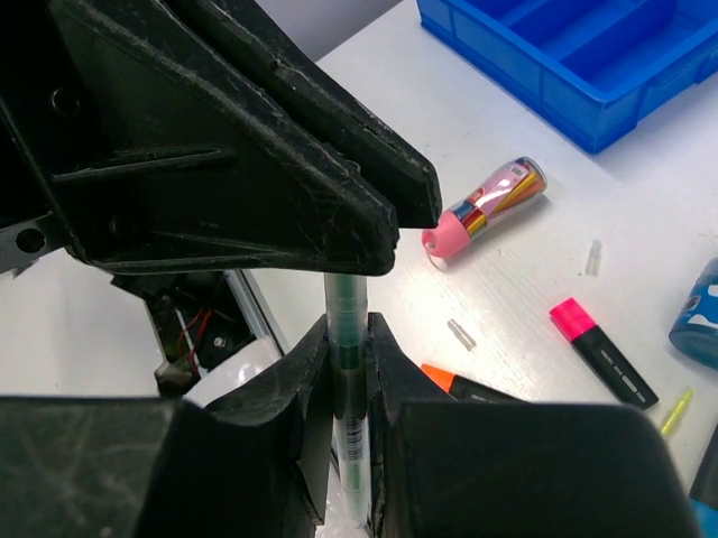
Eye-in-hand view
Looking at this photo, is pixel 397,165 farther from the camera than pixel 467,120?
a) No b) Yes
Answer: a
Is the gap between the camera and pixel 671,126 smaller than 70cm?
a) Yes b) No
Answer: a
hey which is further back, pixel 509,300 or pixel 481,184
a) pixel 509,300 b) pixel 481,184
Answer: b
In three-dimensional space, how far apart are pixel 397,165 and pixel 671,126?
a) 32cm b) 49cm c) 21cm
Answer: b
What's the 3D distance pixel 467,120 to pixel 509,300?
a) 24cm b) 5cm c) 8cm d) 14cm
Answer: a
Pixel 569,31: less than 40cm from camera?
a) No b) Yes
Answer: a
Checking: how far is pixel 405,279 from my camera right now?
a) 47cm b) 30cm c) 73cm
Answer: a
